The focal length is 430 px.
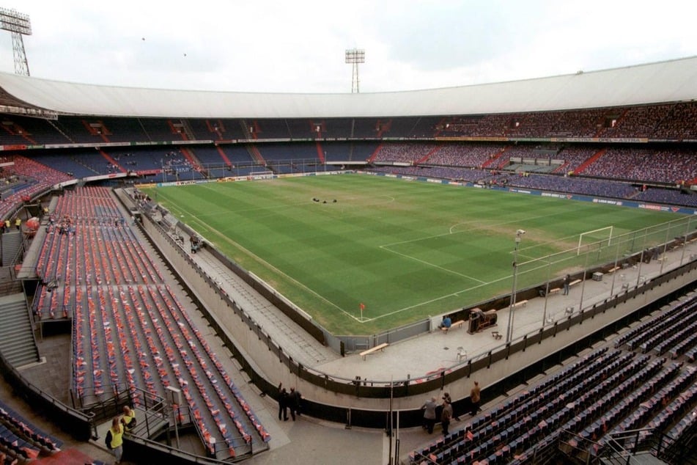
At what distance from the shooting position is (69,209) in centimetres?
3981

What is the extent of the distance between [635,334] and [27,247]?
101 feet

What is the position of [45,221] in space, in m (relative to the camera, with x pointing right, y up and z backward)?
(-22.49, 0.79, -32.31)

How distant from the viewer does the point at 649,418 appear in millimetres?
11422

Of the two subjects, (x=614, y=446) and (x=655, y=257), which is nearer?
(x=614, y=446)

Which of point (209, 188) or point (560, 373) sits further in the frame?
point (209, 188)

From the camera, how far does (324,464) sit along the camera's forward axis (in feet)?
35.5

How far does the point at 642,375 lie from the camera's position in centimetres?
1323

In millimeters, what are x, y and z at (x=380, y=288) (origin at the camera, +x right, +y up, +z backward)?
(1769, -3076, -23859)

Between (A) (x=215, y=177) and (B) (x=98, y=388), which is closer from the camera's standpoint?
(B) (x=98, y=388)

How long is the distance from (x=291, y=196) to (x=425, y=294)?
34486mm

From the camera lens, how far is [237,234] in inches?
1428

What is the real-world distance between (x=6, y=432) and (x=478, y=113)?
81.2 metres

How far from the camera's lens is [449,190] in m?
60.9

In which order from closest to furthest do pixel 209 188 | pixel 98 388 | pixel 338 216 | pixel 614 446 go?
1. pixel 614 446
2. pixel 98 388
3. pixel 338 216
4. pixel 209 188

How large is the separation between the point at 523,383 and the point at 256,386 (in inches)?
357

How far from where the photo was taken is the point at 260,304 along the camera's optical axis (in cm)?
2186

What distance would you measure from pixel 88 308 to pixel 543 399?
17.1 meters

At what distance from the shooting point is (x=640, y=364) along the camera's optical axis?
14016 mm

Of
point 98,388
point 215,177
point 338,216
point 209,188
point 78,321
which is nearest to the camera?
point 98,388

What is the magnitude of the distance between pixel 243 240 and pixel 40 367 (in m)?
20.5

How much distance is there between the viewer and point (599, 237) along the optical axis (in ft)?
111

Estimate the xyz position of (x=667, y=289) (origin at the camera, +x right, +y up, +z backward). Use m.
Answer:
(16.62, -2.96, -22.67)
